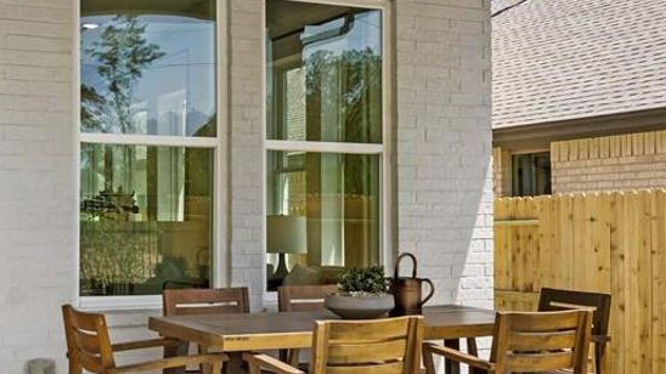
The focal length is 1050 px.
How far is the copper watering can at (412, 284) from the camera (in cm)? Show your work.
Endpoints: (408, 252), (408, 315)
True span ≈ 30.4 cm
Span in the image = 315 - 252 = 63 px
Depth = focal length · true span / span in the image = 1050 · 30.4 / 63 = 506.7 cm
